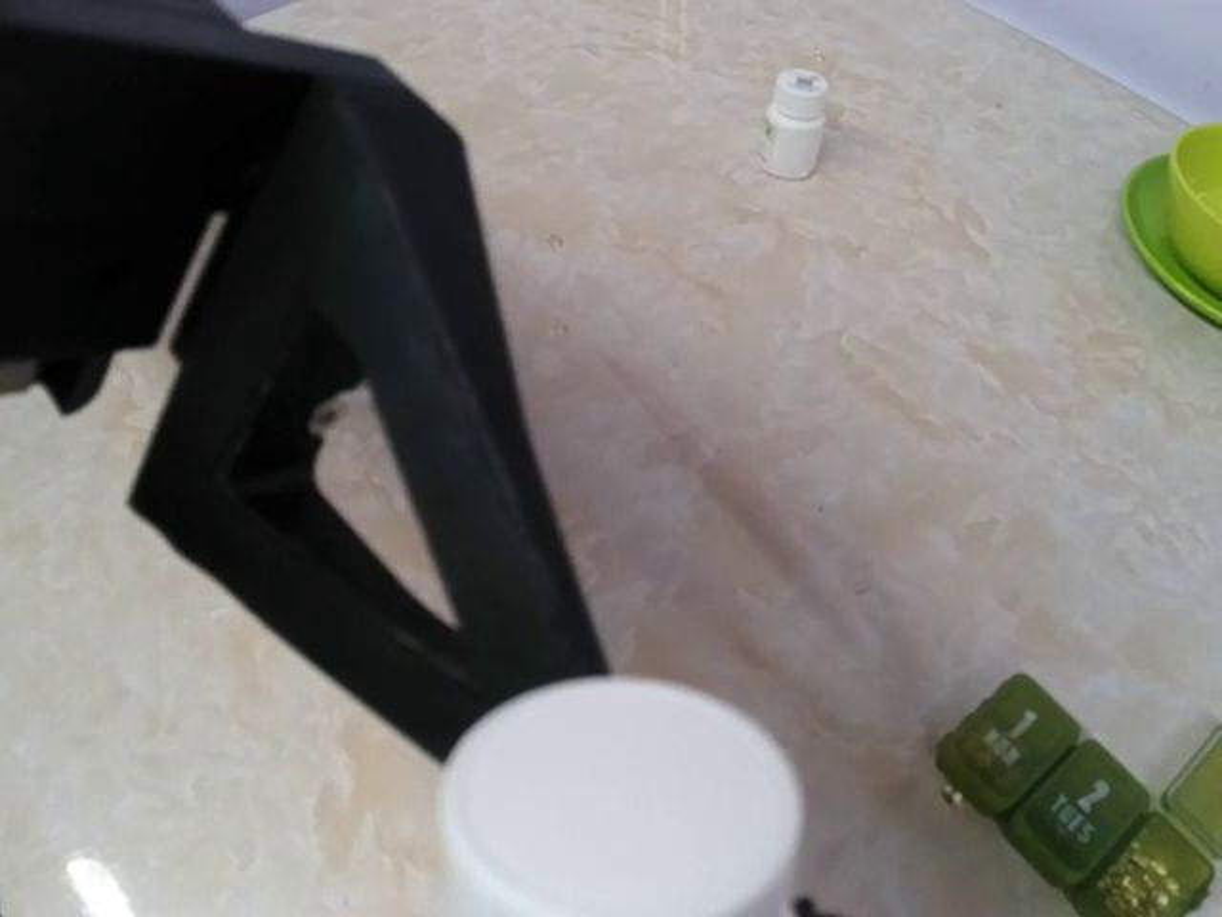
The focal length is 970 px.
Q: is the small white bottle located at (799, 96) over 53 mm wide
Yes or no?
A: no
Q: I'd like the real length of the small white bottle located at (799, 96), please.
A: 55 mm
